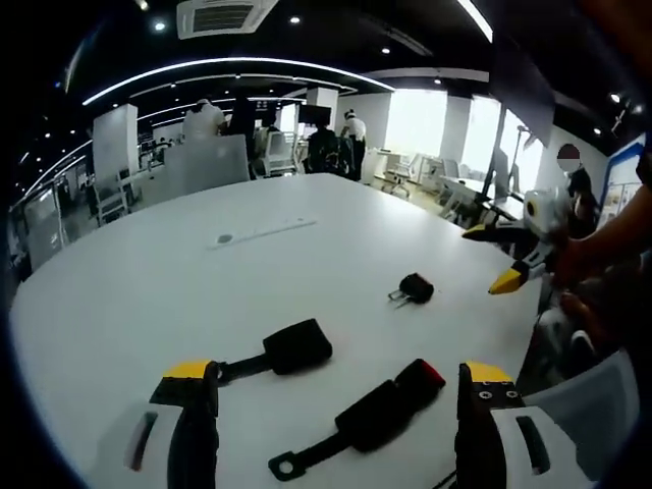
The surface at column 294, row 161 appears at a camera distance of 99.8 inches.
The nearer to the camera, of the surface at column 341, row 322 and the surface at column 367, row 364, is the surface at column 367, row 364.
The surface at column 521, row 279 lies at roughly 8.9 inches from the camera.
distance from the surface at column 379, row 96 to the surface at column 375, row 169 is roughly 92.0 inches
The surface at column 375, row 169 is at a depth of 150.9 inches.
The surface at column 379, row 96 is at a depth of 161.1 inches.
